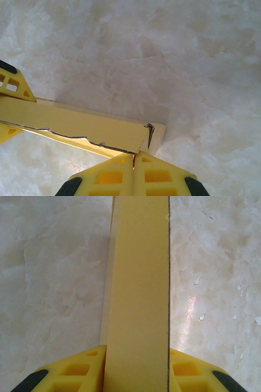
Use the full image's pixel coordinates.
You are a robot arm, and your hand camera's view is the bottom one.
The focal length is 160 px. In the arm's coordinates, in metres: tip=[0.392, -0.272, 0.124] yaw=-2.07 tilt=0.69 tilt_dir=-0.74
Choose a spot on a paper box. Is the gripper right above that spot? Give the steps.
Paper box: at (138, 277)
Spot straight below the gripper: (129, 353)
Error right in the image ≈ -0.002 m
Error up in the image ≈ 0.035 m
Image right, in the arm's axes = (cos(yaw), sin(yaw)) = (cos(-2.07), sin(-2.07)) = (-0.479, -0.878)
Image up, in the arm's axes = (-sin(yaw), cos(yaw)) = (0.878, -0.479)
Move = error right · image right + error up · image up = -0.002 · (-0.479, -0.878) + 0.035 · (0.878, -0.479) = (0.032, -0.015) m
New position = tip + move = (0.392, -0.272) + (0.032, -0.015) = (0.424, -0.287) m
Length of the move = √(0.032² + (-0.015)²) = 0.035 m
Lined up (within 0.02 m)? 0.035 ≥ 0.02, so no
